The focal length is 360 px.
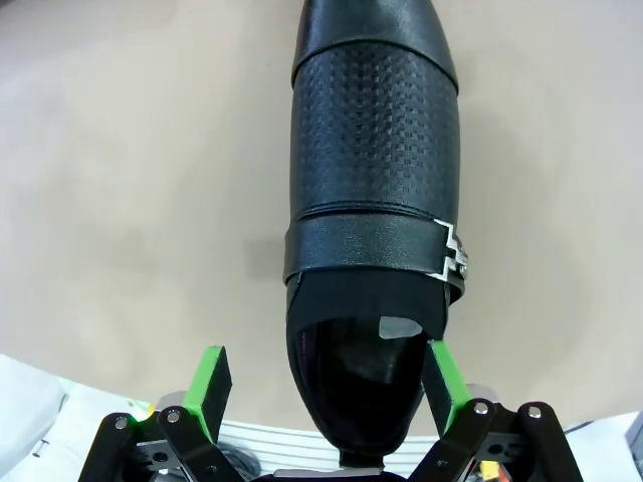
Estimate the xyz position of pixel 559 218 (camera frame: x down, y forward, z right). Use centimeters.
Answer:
(-2.0, 20.5, 15.6)

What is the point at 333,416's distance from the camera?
163mm

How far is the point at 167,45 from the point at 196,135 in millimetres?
62

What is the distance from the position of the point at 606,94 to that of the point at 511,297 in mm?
156

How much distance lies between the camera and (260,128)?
205 millimetres

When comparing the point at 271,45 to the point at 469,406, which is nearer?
the point at 469,406

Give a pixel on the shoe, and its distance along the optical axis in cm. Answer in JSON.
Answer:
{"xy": [374, 151], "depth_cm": 14.0}

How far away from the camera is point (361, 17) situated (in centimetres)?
14.0

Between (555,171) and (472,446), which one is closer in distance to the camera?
(472,446)

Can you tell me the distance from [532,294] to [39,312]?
1.456 ft

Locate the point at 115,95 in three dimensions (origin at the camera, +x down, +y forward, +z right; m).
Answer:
(-0.102, 0.202, -0.139)

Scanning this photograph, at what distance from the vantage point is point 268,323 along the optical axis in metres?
0.258

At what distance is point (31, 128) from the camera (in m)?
0.215

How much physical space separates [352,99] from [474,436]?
129 millimetres

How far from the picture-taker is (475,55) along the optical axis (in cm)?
17.4

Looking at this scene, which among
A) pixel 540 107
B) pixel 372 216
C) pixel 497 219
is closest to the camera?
pixel 372 216

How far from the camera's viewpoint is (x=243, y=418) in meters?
0.304

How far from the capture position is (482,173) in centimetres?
20.1
